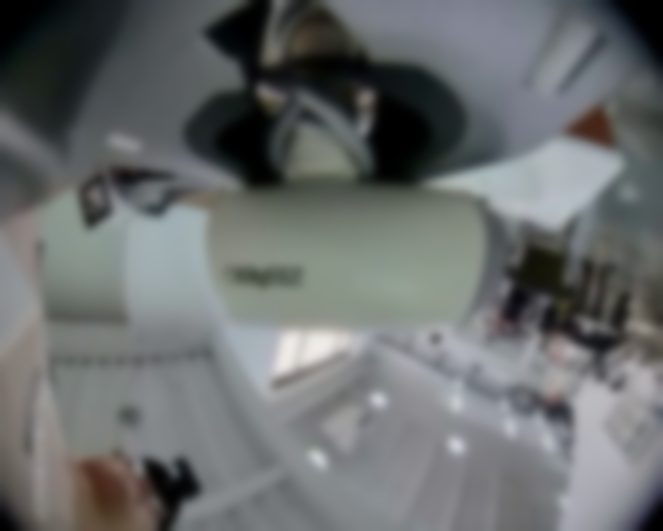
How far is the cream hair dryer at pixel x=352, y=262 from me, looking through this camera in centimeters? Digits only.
6
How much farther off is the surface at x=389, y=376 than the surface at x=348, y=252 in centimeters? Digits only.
572
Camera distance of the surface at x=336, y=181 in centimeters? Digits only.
8
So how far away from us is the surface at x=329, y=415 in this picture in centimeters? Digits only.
412
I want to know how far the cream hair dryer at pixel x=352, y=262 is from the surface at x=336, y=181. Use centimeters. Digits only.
4
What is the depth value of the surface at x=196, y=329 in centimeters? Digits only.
194
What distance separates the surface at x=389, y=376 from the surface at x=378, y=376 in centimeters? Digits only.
43
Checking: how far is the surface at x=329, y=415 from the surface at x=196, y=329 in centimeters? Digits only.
457
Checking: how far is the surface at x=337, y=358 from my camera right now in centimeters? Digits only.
564
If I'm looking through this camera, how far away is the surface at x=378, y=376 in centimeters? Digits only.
599
